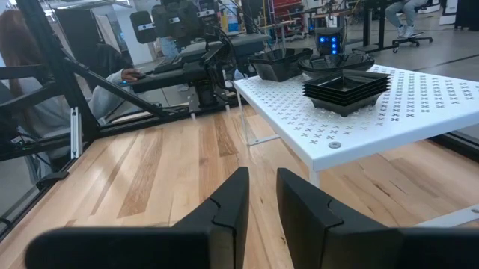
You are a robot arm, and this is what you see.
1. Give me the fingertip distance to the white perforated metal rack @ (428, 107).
21.1 cm
